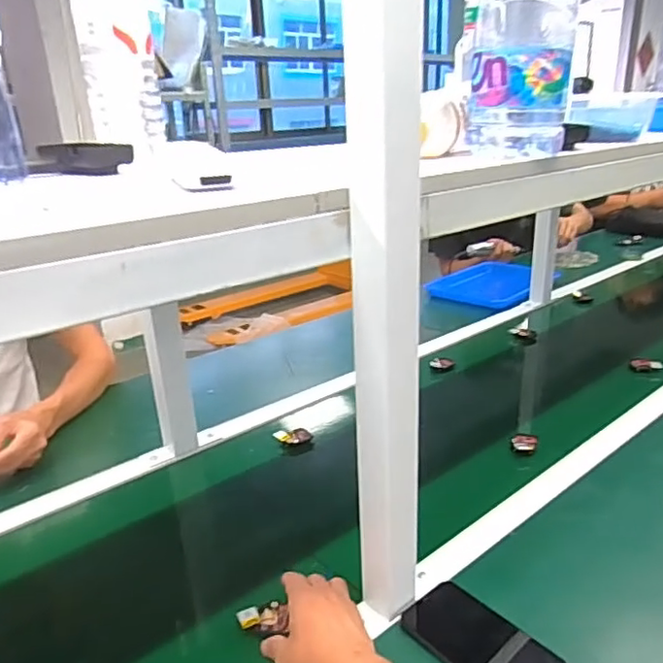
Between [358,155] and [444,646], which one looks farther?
[444,646]

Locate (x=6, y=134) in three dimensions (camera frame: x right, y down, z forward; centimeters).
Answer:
(-27.8, -16.8, 54.6)

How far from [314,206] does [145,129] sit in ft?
1.025

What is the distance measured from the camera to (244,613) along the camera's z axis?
58.4 centimetres

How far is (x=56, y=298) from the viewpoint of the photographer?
0.350 m

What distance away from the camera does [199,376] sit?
1.481 metres

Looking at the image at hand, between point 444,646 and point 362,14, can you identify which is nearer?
point 362,14

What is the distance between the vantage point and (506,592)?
2.021 ft

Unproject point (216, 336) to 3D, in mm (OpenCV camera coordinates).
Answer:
(-525, 26, 2839)

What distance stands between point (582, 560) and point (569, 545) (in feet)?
0.083

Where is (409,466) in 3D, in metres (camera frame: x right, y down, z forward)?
(0.071, 0.123, 0.543)

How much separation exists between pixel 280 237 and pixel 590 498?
0.555 metres

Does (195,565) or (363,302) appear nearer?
(363,302)

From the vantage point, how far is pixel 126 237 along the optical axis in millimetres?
371

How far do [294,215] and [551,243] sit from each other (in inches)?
41.83

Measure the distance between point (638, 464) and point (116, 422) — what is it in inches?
32.71

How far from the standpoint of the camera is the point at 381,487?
53.4 centimetres

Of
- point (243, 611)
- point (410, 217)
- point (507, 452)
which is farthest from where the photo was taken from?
point (507, 452)

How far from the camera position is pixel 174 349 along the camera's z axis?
839 millimetres

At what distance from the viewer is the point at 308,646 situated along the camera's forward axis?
48.5 cm

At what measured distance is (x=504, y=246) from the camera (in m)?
1.683

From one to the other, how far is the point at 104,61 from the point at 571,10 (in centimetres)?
45.0

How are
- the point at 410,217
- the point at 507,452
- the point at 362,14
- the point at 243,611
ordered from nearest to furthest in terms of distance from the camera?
the point at 362,14 → the point at 410,217 → the point at 243,611 → the point at 507,452
